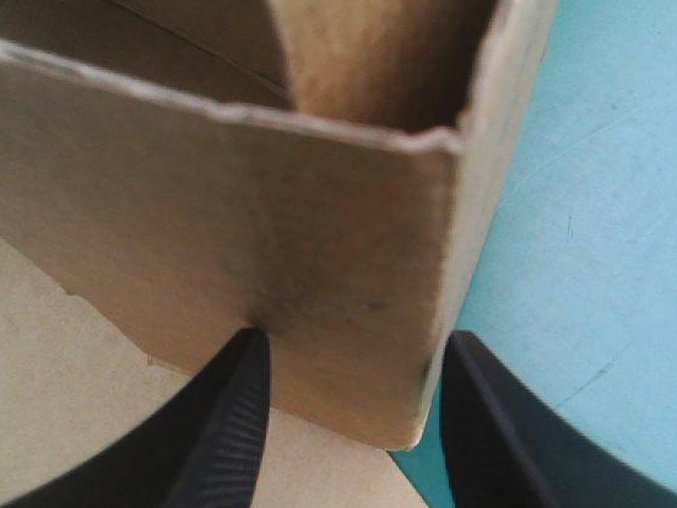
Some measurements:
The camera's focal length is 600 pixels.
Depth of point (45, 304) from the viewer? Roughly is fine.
Point (45, 304) sits about 27 cm away.
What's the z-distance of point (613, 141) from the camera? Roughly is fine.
24 cm from the camera.
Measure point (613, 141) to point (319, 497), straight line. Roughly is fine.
Around 18 cm, point to point.
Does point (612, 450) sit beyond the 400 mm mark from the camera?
No
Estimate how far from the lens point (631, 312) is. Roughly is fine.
Depth: 23 cm.
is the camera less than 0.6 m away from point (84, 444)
Yes
